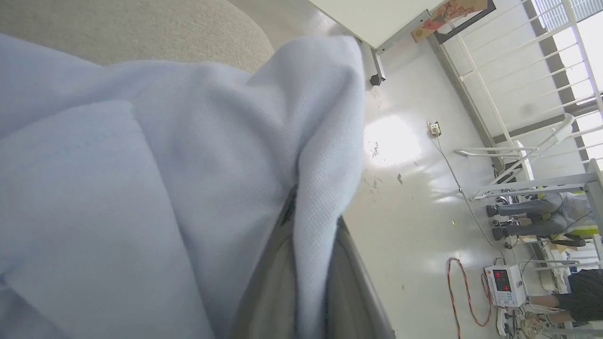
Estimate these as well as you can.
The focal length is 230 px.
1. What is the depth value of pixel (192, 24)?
24.9 cm.
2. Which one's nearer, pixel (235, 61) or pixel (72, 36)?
Pixel (72, 36).
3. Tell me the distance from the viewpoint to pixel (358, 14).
106.0 cm.
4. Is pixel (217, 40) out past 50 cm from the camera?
Nope.
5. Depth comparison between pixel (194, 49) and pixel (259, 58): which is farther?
Pixel (259, 58).
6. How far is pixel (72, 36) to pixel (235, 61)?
14.5 cm.
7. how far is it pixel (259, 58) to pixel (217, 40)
6.1 cm.
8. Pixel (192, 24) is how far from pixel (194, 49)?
3.5 cm.
